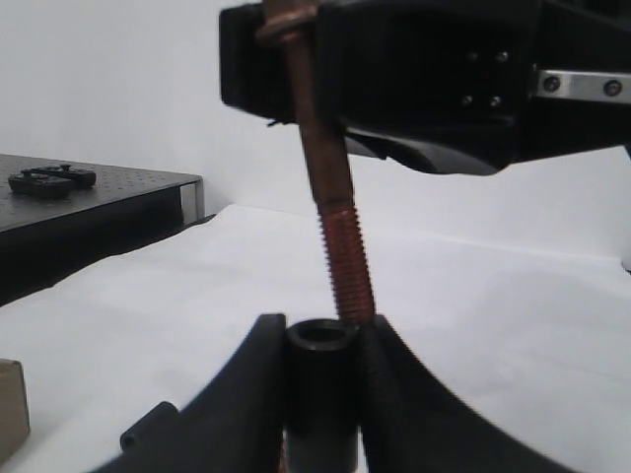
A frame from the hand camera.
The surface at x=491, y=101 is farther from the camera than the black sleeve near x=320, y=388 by 0.023 m.
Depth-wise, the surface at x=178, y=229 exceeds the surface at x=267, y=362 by 0.672 m.
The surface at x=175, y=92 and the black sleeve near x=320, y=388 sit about 0.808 m from each other.
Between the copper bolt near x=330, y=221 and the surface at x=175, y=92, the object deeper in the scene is the surface at x=175, y=92.
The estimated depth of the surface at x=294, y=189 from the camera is 0.802 m.
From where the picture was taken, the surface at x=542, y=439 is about 0.309 m away.
